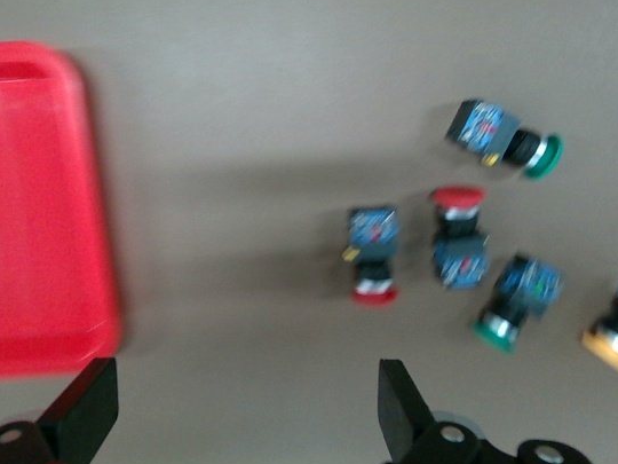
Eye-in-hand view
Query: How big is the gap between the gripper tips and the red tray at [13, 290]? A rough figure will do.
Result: Around 31 centimetres to the red tray.
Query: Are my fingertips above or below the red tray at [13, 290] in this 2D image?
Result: The fingertips appear below the red tray at [13, 290] in the 2D image.
